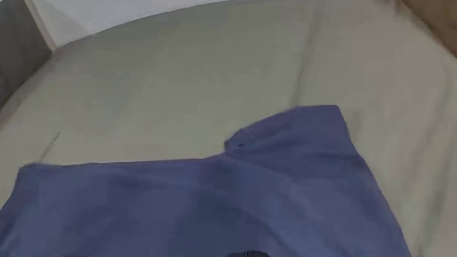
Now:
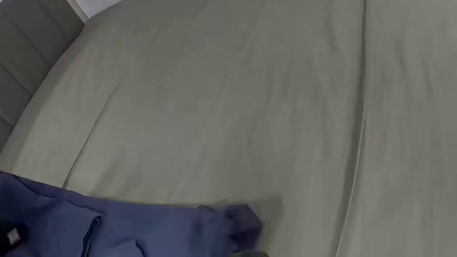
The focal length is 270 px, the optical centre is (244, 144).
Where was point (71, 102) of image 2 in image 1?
[22, 137]
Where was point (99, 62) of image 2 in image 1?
[53, 99]
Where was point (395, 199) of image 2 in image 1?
out of view
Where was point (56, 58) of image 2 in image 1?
[19, 84]
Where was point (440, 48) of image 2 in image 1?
[370, 121]
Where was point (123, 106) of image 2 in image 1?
[64, 151]
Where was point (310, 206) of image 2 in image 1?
out of view
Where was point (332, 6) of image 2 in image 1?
[272, 71]
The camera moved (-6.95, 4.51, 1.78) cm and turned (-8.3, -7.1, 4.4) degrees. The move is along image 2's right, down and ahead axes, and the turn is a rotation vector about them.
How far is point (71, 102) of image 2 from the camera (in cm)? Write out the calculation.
Match in image 1: (22, 137)
Lens distortion: too large to triangulate
Depth by eye ≈ 61.2 cm
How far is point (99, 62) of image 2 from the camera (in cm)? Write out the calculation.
Match in image 1: (53, 99)
Lens distortion: too large to triangulate
Depth by eye ≈ 68.4 cm
